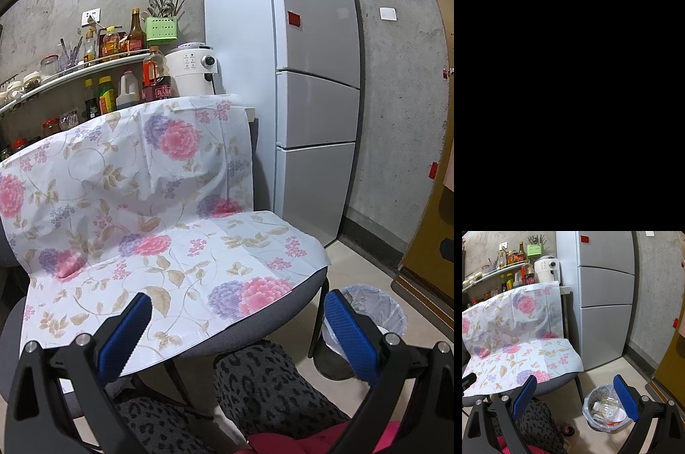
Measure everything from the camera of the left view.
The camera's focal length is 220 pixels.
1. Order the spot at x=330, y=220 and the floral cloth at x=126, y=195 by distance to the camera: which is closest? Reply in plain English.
The closer one is the floral cloth at x=126, y=195.
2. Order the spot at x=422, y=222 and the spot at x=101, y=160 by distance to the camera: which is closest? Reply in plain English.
The closer one is the spot at x=101, y=160.
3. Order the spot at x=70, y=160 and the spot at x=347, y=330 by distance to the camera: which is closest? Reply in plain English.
The closer one is the spot at x=347, y=330.
